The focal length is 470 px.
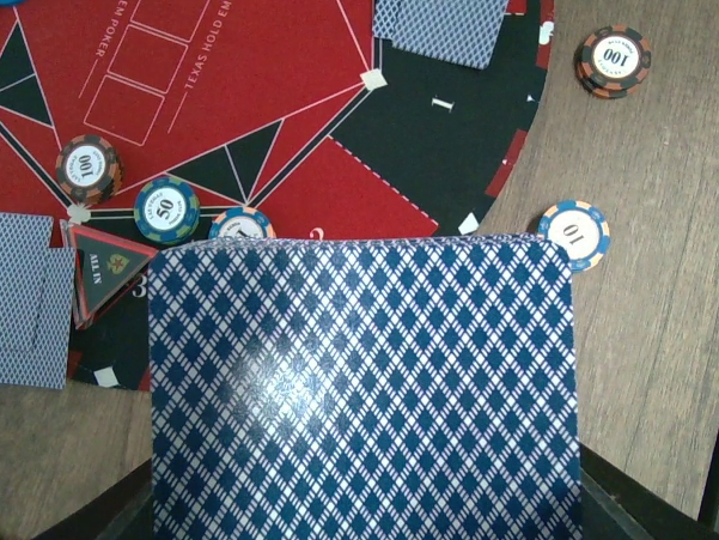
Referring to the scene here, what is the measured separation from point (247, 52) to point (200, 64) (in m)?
0.032

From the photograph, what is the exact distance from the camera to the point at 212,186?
296 millimetres

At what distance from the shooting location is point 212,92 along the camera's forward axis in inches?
11.95

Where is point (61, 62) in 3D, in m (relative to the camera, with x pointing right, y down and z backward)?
(-0.199, -0.138, -0.318)

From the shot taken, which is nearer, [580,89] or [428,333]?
[428,333]

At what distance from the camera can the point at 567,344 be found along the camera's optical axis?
67mm

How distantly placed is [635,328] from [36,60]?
1.370ft

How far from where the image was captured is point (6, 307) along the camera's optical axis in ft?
0.979

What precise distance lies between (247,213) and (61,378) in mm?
149

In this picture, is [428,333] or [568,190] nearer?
[428,333]

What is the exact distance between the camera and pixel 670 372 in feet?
0.841

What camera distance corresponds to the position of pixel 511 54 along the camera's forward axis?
0.933 ft

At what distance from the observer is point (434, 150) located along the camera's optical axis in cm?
28.3

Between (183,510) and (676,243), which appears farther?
(676,243)

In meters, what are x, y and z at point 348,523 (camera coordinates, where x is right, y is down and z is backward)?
(-0.002, 0.036, -0.065)

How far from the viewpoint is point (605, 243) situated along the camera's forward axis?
0.259 metres

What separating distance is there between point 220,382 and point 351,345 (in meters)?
0.019

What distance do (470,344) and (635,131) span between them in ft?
0.887

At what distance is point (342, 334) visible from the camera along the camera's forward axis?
0.219 feet

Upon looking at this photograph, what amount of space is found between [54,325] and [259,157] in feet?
0.528

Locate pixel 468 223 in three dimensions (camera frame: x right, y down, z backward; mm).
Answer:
(64, -27, -276)
